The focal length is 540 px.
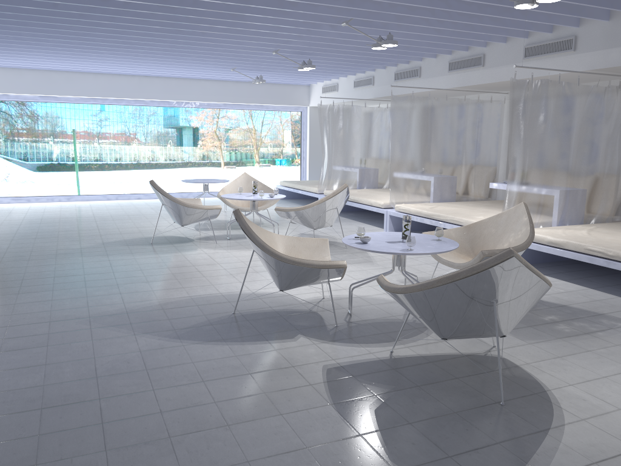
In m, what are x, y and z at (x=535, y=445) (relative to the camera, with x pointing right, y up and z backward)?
(0.93, -0.88, -2.23)

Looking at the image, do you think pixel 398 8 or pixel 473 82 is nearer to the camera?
pixel 398 8

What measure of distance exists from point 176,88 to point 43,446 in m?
9.61

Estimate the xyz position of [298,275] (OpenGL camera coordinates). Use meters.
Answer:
(-0.08, -0.28, -3.52)

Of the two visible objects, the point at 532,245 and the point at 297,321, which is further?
the point at 532,245

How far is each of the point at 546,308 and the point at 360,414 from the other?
228 centimetres

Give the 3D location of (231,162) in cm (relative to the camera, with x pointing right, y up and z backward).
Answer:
(-195, 174, -1339)

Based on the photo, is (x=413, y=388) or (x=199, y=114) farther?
(x=199, y=114)

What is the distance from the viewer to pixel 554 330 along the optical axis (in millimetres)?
3615

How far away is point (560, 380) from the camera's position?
2853 mm

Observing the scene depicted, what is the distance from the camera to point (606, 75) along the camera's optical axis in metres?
6.03

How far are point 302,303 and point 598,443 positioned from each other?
2.31m

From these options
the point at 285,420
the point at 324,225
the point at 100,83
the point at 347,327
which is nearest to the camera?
the point at 285,420

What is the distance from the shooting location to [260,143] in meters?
13.6

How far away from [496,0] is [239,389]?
4058 mm

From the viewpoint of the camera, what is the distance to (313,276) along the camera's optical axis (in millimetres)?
3528

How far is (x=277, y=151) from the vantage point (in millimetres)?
13826

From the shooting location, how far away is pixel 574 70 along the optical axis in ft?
19.0

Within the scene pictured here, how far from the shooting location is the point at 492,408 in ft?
8.32

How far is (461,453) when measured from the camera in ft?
7.11

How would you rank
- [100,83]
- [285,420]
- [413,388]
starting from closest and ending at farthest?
1. [285,420]
2. [413,388]
3. [100,83]

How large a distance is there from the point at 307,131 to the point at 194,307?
28.8 ft

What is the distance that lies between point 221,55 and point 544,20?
4511 millimetres
